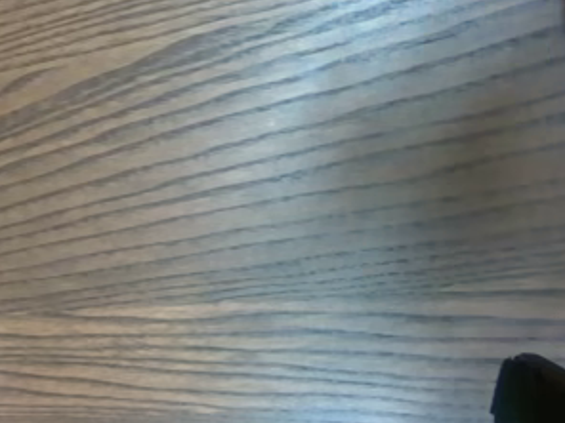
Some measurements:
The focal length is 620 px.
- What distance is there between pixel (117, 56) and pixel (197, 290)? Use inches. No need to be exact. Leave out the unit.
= 4
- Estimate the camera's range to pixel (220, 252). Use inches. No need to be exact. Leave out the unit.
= 11
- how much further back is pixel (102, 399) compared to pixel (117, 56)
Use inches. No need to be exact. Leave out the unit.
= 2
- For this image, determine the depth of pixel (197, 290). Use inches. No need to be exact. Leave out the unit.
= 11
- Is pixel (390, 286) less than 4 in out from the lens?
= no
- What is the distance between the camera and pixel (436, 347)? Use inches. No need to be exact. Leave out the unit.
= 11
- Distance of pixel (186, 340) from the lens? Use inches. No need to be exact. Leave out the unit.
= 12
